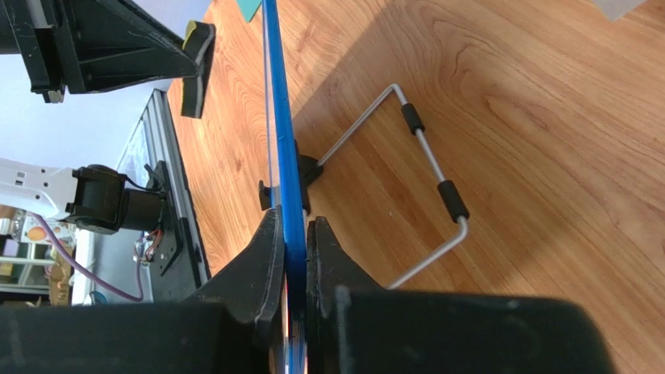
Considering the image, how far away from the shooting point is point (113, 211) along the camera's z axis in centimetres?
56.7

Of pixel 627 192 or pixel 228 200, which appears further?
pixel 228 200

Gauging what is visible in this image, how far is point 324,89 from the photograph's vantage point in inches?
16.27

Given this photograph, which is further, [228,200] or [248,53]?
[248,53]

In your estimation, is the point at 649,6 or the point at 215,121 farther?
the point at 215,121

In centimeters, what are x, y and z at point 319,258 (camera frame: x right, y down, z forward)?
(-0.3, 1.7, 10.0)

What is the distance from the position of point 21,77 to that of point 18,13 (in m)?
0.645

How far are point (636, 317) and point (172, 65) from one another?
0.303 meters

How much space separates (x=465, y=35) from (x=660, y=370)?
0.221 metres

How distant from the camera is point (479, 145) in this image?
0.916 ft

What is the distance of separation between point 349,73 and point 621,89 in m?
0.218

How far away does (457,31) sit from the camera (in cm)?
30.8

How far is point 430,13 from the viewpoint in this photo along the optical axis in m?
0.330

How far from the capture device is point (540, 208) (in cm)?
24.5

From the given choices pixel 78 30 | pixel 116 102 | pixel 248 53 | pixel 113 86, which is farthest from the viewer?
pixel 116 102

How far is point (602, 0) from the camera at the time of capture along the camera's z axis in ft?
0.540

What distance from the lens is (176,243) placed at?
1.911 feet

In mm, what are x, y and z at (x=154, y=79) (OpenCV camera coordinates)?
(-127, -76, 285)

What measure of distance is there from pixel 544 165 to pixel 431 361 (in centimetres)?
24.4

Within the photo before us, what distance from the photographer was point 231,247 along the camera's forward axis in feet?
1.595

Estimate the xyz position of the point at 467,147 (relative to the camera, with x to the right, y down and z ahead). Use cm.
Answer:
(8.9, -2.7, 28.5)

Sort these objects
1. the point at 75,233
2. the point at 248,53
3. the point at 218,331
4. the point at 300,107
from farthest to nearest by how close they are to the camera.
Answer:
the point at 75,233, the point at 248,53, the point at 300,107, the point at 218,331

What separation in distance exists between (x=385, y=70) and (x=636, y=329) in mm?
241
